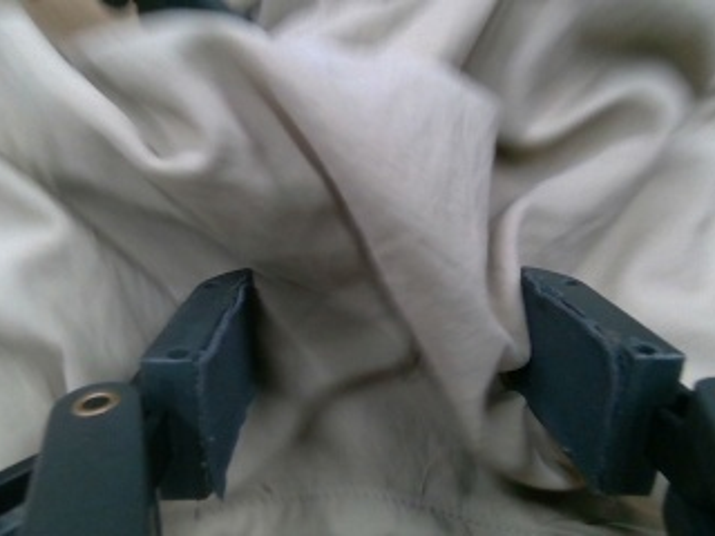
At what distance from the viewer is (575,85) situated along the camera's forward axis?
135mm

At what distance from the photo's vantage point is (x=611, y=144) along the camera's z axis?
0.428 feet

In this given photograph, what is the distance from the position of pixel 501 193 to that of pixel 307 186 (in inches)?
2.39

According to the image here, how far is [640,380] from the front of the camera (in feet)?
0.230

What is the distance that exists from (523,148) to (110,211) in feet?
0.344

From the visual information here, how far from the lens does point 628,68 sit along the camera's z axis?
0.134 m

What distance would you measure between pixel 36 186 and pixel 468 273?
0.088 m

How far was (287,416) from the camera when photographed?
0.105m

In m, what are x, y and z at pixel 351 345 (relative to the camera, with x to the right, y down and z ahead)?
(-0.001, 0.016, 0.101)

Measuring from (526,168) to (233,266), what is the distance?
84 millimetres

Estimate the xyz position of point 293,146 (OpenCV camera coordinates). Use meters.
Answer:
(-0.011, -0.022, 0.086)

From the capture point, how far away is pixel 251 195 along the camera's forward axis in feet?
0.282

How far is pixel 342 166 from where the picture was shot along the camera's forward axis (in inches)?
3.25

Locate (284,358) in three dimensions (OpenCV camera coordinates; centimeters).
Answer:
(-1.5, 1.9, 10.2)

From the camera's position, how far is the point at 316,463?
10.5 centimetres

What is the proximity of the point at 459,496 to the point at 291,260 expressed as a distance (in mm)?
62

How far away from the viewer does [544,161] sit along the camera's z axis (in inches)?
5.21
